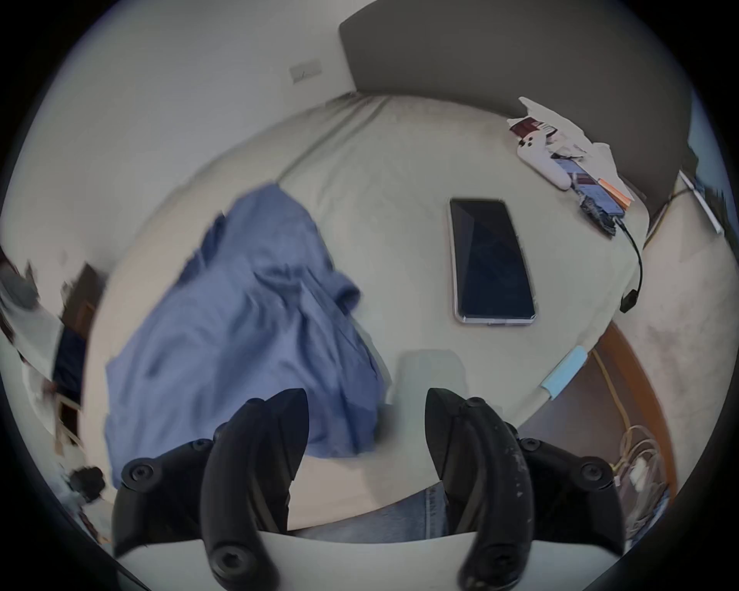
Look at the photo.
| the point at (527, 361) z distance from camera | 14 cm. |
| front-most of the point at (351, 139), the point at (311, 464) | The point at (311, 464). |
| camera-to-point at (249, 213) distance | 33 cm. |
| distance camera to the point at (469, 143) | 32 cm. |
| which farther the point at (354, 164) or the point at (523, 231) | The point at (354, 164). |
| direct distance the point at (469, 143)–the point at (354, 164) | 22 cm. |
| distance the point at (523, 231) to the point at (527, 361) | 14 cm. |
